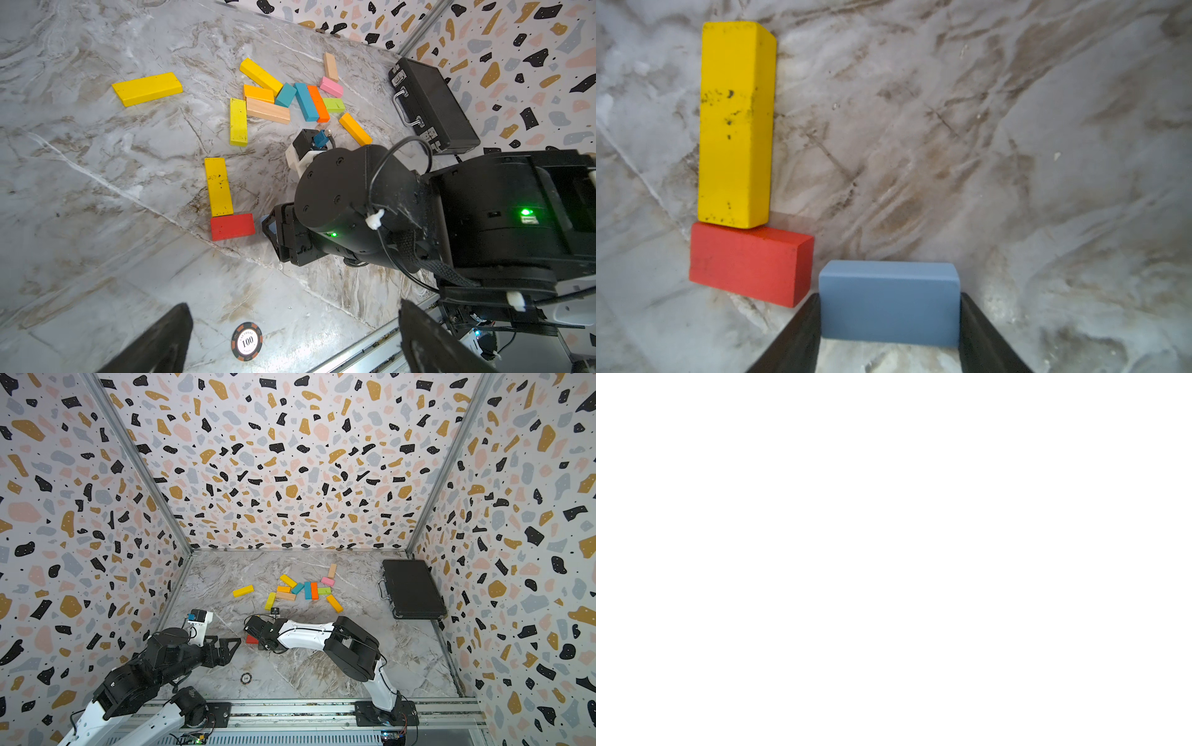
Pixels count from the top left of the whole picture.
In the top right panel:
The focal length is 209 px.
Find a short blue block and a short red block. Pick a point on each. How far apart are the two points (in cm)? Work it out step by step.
Short blue block: at (889, 303), depth ≈ 8.7 cm
Short red block: at (747, 265), depth ≈ 10.0 cm
Offset in the image plane ≈ 6.9 cm
Depth offset = 10.0 - 8.7 = 1.3 cm
Straight-line distance = sqrt(offset in the image plane^2 + depth offset^2) = sqrt(6.9^2 + 1.3^2) = 7.0 cm
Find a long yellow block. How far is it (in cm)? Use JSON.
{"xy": [736, 123], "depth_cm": 9.8}
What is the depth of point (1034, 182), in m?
0.091
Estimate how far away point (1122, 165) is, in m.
0.086
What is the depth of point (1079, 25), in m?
0.085
